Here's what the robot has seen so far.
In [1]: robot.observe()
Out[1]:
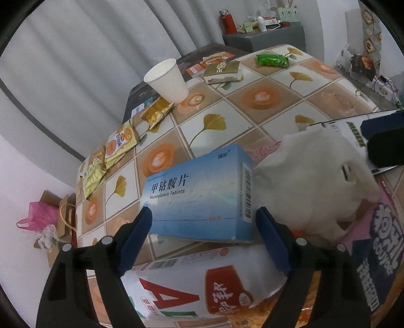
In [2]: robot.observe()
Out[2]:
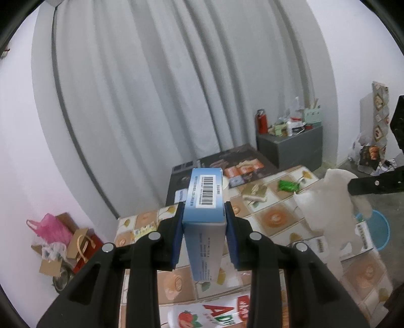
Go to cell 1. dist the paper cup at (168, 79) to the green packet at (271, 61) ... 21.3 centimeters
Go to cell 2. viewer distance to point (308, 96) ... 108.1 centimeters
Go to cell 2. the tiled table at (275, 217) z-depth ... 37.4 centimeters
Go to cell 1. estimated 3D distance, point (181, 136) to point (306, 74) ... 27.3 centimeters
